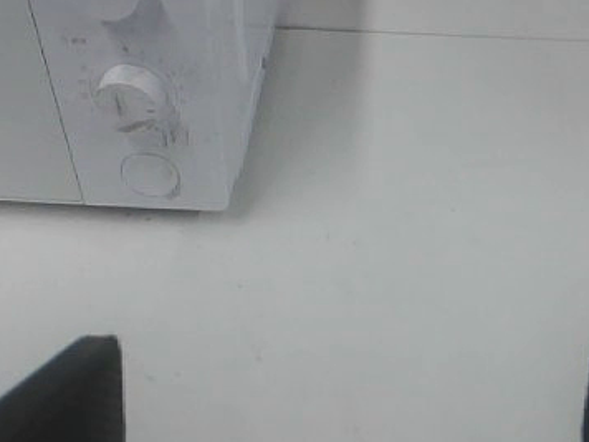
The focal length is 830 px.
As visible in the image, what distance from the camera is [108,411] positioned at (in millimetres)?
115

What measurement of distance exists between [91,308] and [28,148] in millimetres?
104

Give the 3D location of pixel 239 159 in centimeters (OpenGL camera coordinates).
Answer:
(-3.7, 4.1, -55.1)

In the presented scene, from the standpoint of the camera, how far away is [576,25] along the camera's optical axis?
0.716 m

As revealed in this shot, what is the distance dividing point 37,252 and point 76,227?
0.096ft

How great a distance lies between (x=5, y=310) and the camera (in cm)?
50.9

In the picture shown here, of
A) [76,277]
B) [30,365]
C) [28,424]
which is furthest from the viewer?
[76,277]

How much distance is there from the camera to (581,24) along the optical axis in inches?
28.28

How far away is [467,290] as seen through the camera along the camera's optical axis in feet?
1.668

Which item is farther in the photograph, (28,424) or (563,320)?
(563,320)

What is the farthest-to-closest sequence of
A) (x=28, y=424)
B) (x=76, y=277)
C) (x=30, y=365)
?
(x=76, y=277), (x=30, y=365), (x=28, y=424)

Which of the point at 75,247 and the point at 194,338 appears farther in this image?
the point at 75,247

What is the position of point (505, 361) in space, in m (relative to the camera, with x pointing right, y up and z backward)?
(0.121, -0.081, -0.471)

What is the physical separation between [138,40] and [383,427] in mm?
245

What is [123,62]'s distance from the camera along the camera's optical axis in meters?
0.459

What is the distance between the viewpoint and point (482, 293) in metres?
0.506

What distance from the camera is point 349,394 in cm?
45.9

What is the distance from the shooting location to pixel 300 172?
587 mm

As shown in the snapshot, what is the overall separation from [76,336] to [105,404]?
0.393 m

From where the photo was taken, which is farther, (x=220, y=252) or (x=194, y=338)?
(x=220, y=252)

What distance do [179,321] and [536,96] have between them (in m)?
0.339

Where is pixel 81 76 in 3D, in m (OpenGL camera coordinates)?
(-0.118, 0.081, -0.470)

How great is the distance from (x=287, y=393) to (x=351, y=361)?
4.1cm
